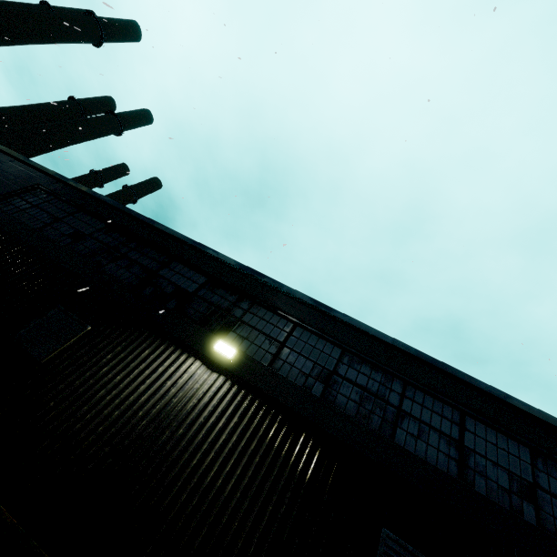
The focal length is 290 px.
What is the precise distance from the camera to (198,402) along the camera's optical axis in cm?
526

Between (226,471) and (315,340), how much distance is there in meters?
3.23

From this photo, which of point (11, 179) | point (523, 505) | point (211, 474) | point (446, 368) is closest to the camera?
point (211, 474)

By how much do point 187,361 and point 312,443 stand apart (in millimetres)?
2792

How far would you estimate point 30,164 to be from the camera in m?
10.4

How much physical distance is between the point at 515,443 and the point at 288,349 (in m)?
4.73

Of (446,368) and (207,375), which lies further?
(446,368)

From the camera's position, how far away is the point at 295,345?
6.65 meters

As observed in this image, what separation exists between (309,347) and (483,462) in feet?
12.3

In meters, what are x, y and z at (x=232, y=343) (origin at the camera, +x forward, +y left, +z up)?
(6.44, 1.02, -1.45)

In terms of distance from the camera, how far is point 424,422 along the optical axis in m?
5.77

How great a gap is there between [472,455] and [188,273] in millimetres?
7327

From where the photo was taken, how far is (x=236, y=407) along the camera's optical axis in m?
5.30

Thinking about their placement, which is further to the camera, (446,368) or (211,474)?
(446,368)

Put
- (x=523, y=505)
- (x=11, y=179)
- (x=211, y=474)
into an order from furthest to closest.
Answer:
(x=11, y=179)
(x=523, y=505)
(x=211, y=474)

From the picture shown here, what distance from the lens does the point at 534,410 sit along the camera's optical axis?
19.6 feet

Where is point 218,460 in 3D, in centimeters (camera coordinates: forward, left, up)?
(465, 96, -293)

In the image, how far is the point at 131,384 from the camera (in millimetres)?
5321

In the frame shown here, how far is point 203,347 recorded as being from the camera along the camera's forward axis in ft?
20.0

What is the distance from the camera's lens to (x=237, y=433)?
4.98m

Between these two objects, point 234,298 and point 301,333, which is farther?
point 234,298

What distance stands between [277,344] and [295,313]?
955 mm

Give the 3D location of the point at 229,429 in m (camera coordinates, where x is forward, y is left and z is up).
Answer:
(5.02, 0.84, -2.61)
